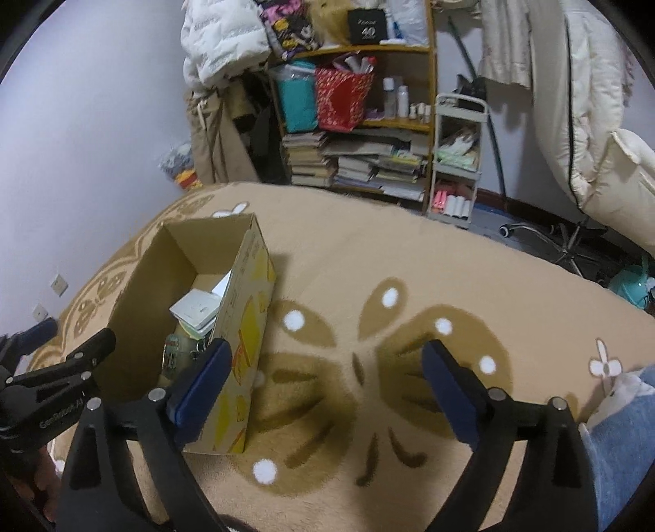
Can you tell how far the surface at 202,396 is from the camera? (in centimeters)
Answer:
7.7 cm.
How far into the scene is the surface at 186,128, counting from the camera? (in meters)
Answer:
1.061 m.
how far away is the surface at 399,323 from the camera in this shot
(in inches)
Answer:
10.9 in.
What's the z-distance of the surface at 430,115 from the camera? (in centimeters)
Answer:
73.6 cm.
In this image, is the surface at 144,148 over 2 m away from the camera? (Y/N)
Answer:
N.
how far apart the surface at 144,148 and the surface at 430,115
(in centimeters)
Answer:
131.0 cm.
